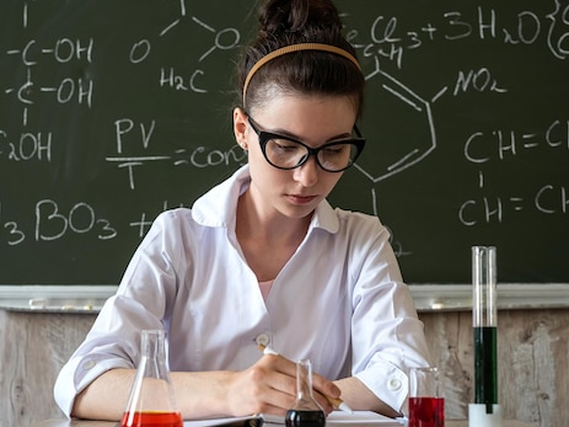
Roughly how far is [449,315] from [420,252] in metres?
0.19

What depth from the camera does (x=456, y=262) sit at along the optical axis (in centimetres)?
277

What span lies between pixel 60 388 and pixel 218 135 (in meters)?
1.29

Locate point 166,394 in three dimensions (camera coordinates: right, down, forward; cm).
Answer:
(-16, 24, 130)

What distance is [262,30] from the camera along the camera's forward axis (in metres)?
1.96

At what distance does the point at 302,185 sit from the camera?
70.7 inches

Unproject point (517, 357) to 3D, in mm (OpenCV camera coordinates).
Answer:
(658, 406, 2749)

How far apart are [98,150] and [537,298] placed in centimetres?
133

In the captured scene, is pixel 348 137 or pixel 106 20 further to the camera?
pixel 106 20

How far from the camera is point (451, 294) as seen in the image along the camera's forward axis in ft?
9.01

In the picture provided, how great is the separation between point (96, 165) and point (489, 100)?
1.16 meters

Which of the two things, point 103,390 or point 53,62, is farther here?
point 53,62

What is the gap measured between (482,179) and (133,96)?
1.05 meters

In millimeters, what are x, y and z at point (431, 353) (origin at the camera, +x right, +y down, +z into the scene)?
(416, 395, 2737)

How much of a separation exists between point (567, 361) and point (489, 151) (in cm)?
63

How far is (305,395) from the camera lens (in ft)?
4.48

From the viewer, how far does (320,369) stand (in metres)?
1.95

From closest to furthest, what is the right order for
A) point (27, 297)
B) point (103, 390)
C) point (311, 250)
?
point (103, 390), point (311, 250), point (27, 297)

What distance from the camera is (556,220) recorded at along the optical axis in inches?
109

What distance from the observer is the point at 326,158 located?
1807 millimetres

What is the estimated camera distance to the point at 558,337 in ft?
9.03

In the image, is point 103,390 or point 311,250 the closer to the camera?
point 103,390

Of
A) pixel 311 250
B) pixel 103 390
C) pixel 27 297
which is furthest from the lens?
pixel 27 297
